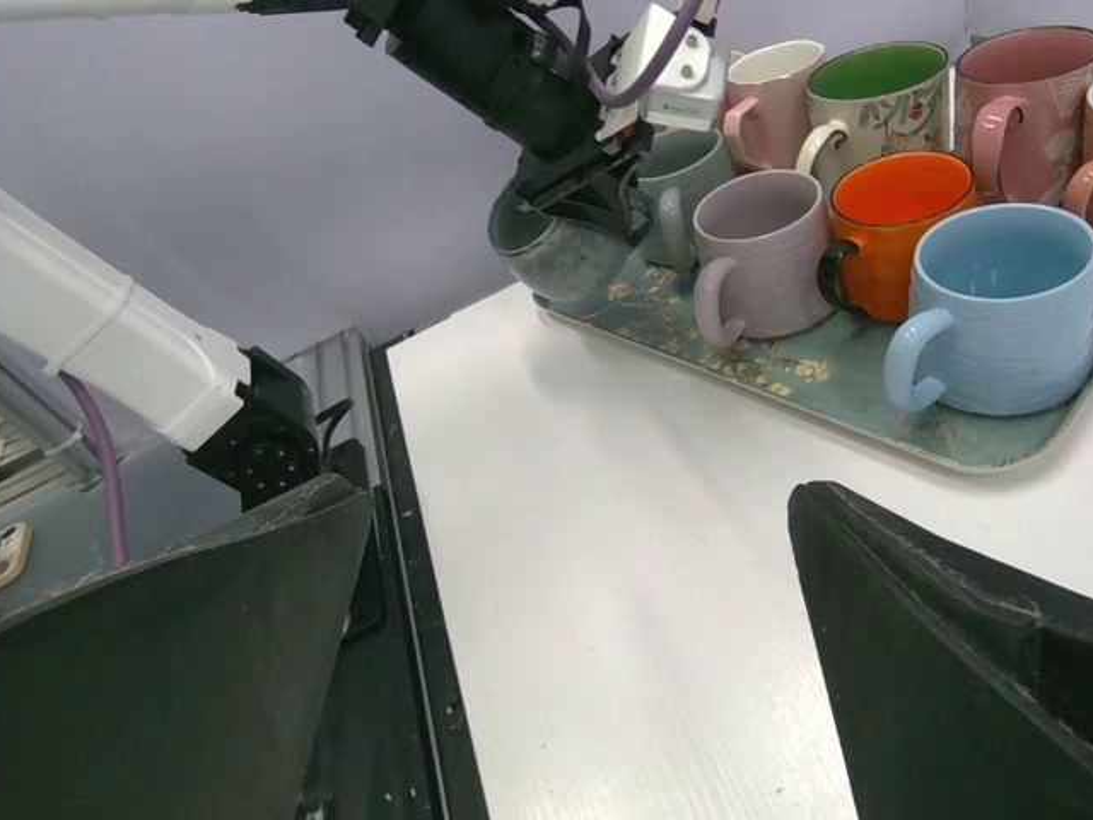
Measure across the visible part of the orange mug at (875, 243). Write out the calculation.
Real size: about 12.3 cm
Edge pixels: (837, 308), (931, 152)
Apparent size = sqrt((931 - 837)^2 + (308 - 152)^2) = 182 px
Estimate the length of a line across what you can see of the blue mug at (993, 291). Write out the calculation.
Real size: about 12.3 cm
Edge pixels: (989, 414), (997, 205)
Apparent size = sqrt((997 - 989)^2 + (414 - 205)^2) = 209 px
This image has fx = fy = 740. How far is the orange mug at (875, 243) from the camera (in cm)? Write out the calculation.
Distance from the camera = focal length * real size / apparent size = 740 * 12.3 / 182 = 50.0 cm
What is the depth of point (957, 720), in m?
0.085
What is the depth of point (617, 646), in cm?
41.4
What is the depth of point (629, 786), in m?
0.357
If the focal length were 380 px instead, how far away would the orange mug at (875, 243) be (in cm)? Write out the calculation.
Distance from the camera = focal length * real size / apparent size = 380 * 12.3 / 182 = 25.7 cm
